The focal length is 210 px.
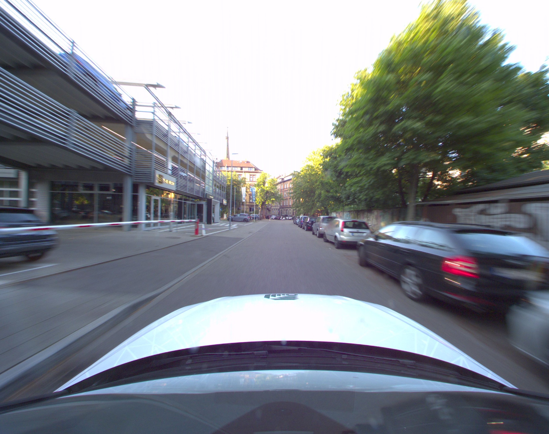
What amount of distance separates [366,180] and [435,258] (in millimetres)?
6923

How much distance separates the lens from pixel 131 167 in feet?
44.0

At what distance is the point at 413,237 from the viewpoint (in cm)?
416

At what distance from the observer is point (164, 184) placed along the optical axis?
49.2 feet

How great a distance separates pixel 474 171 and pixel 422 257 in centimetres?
1031

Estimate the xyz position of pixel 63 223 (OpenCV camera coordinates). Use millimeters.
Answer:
(-5434, 197, 5186)

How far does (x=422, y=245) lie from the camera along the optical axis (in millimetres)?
3827

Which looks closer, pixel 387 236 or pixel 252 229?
pixel 387 236

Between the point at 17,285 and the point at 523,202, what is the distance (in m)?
12.2

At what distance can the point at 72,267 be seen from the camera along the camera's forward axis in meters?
5.14

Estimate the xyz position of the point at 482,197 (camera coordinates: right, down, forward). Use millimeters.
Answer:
(7137, -638, 7183)

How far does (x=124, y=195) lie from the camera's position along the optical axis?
13.2 m

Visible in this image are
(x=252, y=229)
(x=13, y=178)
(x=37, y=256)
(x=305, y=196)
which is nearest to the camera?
(x=37, y=256)

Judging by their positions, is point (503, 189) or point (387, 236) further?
point (503, 189)

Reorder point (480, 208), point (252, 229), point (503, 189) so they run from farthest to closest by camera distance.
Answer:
point (252, 229) → point (503, 189) → point (480, 208)

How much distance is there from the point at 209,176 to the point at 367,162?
23.3 meters

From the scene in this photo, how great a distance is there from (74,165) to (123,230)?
4798 millimetres

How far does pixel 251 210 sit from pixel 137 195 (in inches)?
2371

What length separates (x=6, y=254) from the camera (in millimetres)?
4638

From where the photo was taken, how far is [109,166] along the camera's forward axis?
38.6ft

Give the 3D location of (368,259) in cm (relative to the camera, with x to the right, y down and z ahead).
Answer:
(264, 126, 600)

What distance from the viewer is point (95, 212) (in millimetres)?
13684

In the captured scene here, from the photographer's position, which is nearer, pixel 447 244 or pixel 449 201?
pixel 447 244
